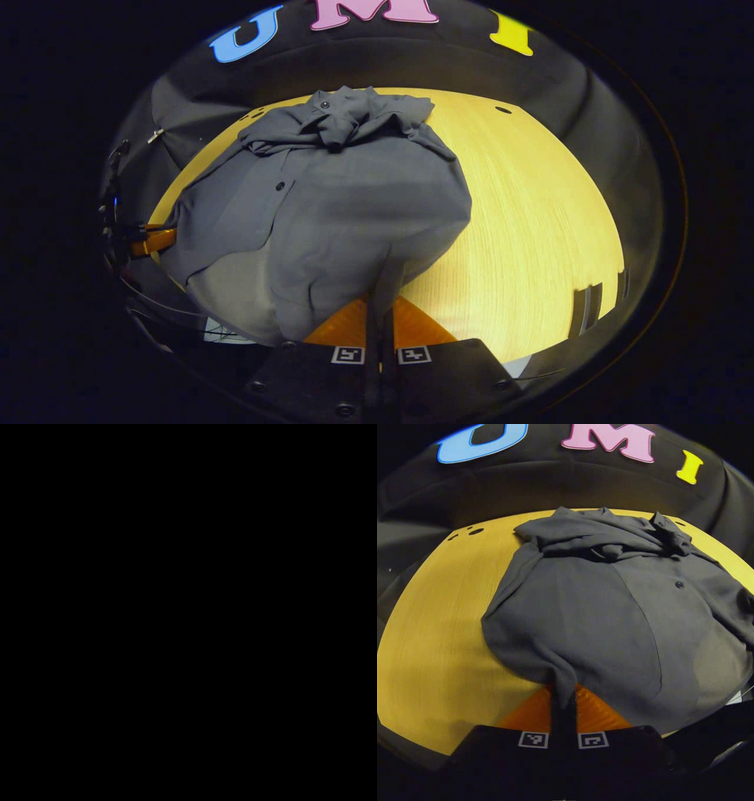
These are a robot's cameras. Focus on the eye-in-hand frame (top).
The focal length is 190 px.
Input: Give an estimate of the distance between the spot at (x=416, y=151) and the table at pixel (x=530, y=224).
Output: 18.9cm
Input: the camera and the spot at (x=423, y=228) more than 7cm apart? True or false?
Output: true
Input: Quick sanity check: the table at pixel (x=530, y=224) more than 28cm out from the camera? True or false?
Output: false
